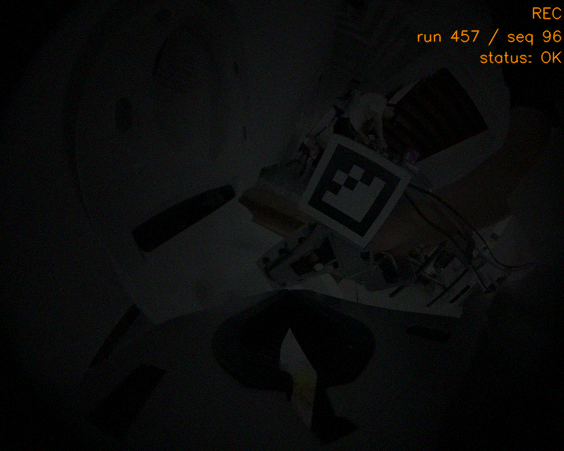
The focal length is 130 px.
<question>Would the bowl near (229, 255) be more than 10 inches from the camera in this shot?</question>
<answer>Yes</answer>
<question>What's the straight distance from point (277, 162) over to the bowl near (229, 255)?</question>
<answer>74.2 inches</answer>
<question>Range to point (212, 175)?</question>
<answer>10.2 inches</answer>
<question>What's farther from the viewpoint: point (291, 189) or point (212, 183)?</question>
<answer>Point (291, 189)</answer>
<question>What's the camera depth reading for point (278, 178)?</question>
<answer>64.0 inches</answer>
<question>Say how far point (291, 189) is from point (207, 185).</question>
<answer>49.4 inches</answer>
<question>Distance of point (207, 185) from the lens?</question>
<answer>11.1 inches</answer>
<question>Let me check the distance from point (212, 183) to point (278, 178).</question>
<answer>55.6 inches</answer>
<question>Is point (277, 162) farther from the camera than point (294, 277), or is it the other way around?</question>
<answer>Point (277, 162)</answer>
